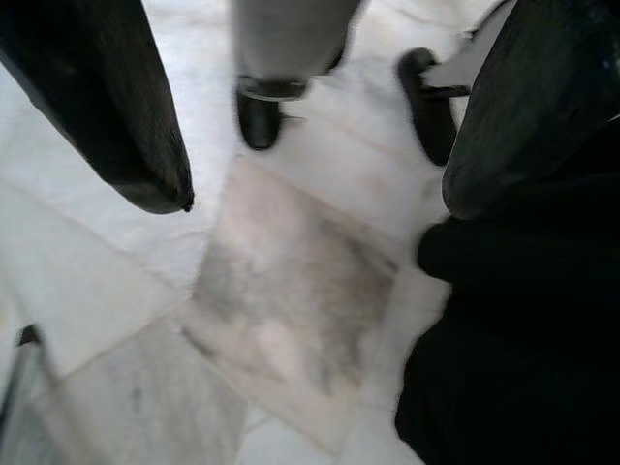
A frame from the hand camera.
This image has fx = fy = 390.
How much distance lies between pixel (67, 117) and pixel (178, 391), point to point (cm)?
58.8 cm

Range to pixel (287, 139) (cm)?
59.0 cm

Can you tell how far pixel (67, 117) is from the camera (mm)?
60 mm

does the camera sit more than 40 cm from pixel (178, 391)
yes

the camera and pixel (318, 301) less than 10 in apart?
no

